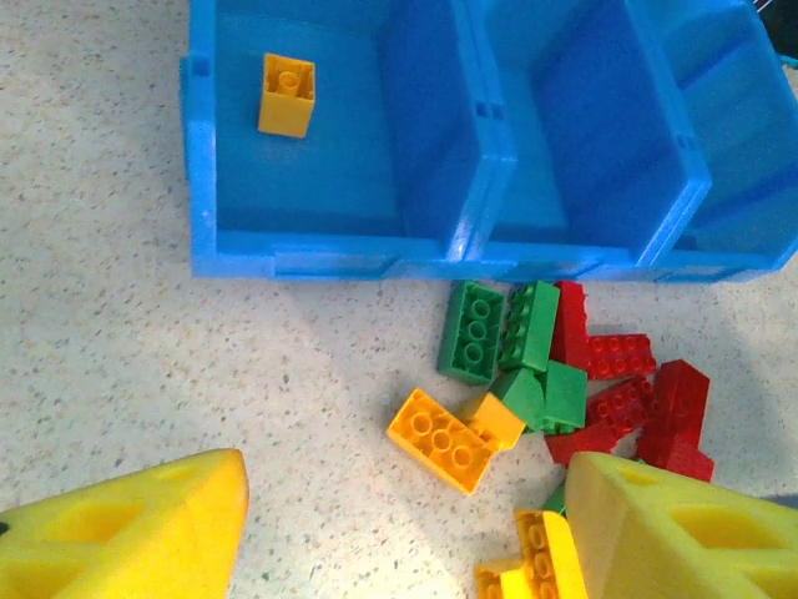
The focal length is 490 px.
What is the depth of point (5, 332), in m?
0.25
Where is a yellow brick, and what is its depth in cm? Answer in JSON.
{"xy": [422, 429], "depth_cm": 29.1}
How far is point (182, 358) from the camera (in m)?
0.28
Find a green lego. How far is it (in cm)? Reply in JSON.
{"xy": [471, 330], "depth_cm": 33.0}
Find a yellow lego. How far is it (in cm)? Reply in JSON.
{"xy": [289, 77], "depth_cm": 31.3}
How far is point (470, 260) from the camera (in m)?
0.30
